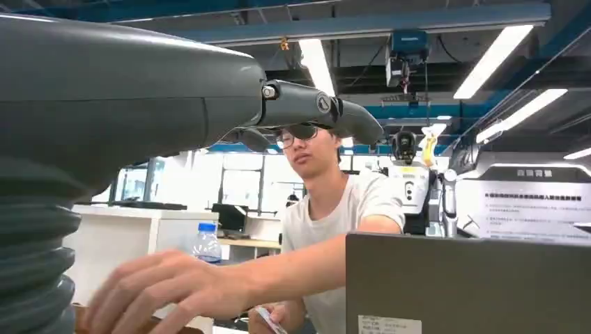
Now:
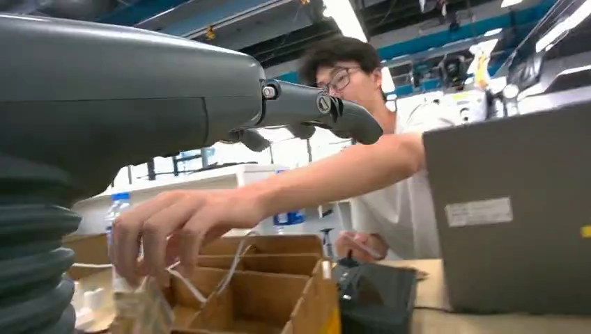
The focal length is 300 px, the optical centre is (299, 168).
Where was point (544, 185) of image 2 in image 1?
[457, 315]
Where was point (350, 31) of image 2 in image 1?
[322, 85]
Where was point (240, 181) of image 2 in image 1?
[153, 227]
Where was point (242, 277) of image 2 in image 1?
out of view
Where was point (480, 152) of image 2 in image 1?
[401, 267]
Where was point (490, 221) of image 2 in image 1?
out of view
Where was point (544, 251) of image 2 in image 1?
out of view
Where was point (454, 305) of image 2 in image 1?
out of view
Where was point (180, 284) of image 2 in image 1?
out of view
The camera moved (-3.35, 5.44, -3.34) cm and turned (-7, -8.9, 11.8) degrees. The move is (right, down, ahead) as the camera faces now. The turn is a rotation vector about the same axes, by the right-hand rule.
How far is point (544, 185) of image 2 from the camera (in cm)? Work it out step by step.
Match in image 1: (457, 315)
Lens distortion: small
Corrected for the turn = (457, 315) rotated by (7, 8.9, -11.8) degrees = (539, 243)
Shift in y = 243 - 185 = 58 px
Pixels from centre = 243 - 168 = 75 px
Depth = (focal length · move down - pixels from centre · move ahead) / shift = (300 · 5.44 - 75 · (-3.34)) / 58 = (1632 - (-250.5)) / 58 = 1882.5 / 58 = 32.5 cm
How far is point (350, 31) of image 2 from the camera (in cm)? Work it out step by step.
Match in image 1: (322, 85)
Lens distortion: small
Corrected for the turn = (322, 85) rotated by (7, 8.9, -11.8) degrees = (349, 34)
Shift in y = 34 - 31 = 3 px, too small to triangulate
Estimated depth ≈ 313.7 cm
